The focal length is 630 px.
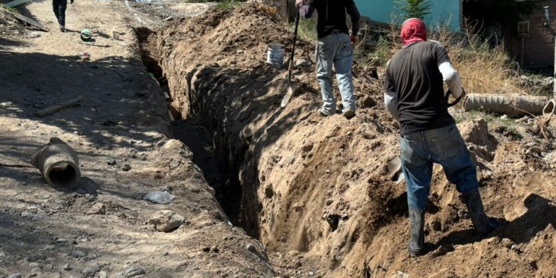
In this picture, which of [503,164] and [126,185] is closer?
[503,164]

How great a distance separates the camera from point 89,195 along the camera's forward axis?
5616 millimetres

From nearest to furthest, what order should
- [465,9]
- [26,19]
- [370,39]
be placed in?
1. [26,19]
2. [370,39]
3. [465,9]

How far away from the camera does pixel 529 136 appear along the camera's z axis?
7.59m

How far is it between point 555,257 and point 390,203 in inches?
58.4

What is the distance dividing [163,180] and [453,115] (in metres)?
4.23

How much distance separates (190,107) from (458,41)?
780 cm

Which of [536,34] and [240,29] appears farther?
[536,34]

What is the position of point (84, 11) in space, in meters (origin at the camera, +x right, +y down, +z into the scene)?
(-6.07, -4.04, 20.36)

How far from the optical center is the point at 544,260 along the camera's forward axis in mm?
4006

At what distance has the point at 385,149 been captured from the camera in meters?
5.79

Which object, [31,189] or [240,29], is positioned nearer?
[31,189]

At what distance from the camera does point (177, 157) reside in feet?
22.7

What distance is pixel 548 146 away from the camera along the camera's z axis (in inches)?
286

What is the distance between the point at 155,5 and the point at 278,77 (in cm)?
1695

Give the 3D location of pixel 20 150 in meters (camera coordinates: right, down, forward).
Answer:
(-2.64, 0.12, 6.71)

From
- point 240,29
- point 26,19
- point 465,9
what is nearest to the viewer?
point 240,29

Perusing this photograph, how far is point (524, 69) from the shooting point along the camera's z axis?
92.9 ft

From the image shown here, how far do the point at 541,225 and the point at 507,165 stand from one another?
906 mm

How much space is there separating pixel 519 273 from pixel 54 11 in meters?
14.2

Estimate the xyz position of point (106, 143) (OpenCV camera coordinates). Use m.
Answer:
(-1.95, 0.04, 7.38)

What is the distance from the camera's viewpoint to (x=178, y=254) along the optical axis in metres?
4.62

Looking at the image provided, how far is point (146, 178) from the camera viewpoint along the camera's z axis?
6.33 metres
